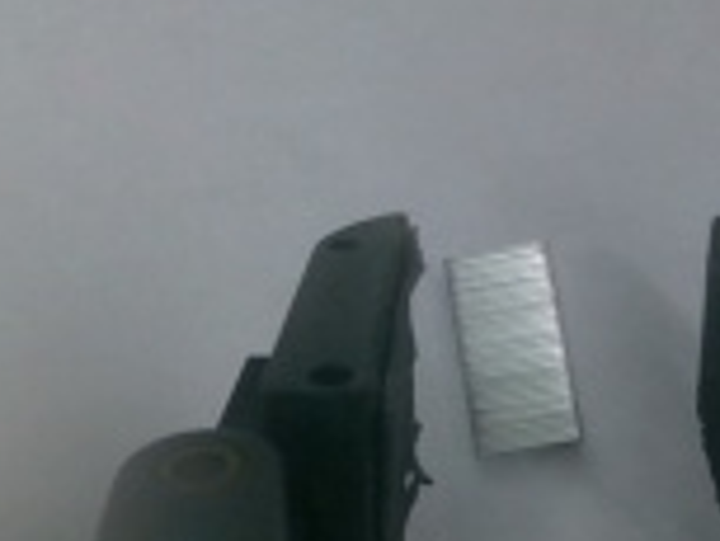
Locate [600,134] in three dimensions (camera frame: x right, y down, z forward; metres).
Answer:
(0.032, -0.018, 0.131)

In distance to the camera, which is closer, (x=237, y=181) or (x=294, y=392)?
(x=294, y=392)

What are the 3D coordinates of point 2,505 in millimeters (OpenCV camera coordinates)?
(-45, 30, 135)

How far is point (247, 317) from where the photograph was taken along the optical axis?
135mm

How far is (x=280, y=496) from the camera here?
6.7 cm

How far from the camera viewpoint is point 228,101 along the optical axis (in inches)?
5.57

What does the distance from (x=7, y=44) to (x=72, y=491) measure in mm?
63

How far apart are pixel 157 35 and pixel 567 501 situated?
8.4 centimetres

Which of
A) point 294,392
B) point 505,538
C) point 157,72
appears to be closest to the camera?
point 294,392

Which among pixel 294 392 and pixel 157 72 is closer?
pixel 294 392

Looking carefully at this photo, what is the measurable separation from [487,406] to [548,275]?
0.058 ft

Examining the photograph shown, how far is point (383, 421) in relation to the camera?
7.2 cm

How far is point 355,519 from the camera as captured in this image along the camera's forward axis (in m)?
0.073

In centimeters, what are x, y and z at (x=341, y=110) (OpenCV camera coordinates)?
(-0.2, -2.2, 13.8)

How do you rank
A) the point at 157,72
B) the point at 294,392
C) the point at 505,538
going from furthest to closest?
the point at 157,72 > the point at 505,538 > the point at 294,392

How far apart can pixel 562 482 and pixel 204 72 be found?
7.3 cm

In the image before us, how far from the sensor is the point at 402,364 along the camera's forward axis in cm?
8.5

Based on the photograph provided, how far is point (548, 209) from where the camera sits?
0.428ft

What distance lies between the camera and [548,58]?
0.441 ft

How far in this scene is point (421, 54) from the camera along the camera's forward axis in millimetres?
138

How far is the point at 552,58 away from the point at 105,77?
0.062m

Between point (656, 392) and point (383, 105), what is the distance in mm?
52
